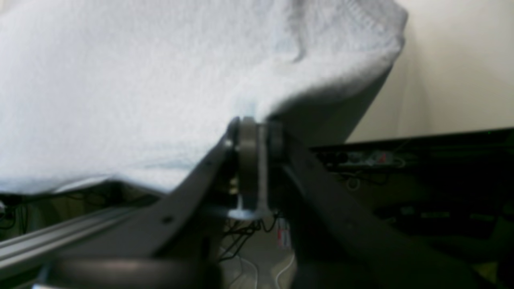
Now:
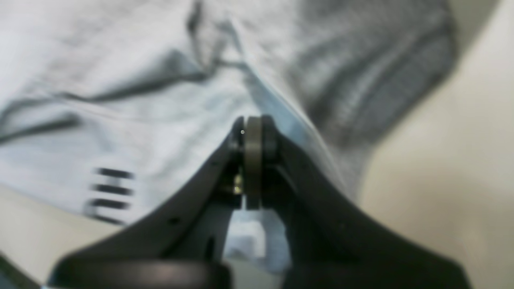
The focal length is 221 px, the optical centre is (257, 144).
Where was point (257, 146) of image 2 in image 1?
moved
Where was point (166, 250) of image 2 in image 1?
on the gripper
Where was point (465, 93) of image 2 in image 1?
out of view
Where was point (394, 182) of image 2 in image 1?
out of view
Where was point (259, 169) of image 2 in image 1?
on the gripper
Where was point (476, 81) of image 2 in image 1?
out of view
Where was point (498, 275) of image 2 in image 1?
out of view
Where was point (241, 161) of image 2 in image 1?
on the gripper
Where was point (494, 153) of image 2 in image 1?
out of view
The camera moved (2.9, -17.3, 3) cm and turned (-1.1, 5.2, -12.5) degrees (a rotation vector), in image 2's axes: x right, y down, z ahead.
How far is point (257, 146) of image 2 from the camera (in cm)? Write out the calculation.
Same point in image 1: it moved, so can't triangulate
Depth by eye ≈ 9.1 cm
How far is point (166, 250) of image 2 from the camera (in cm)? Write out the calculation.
Same point in image 1: it moves with the camera, so can't triangulate
Depth by eye ≈ 5.0 cm
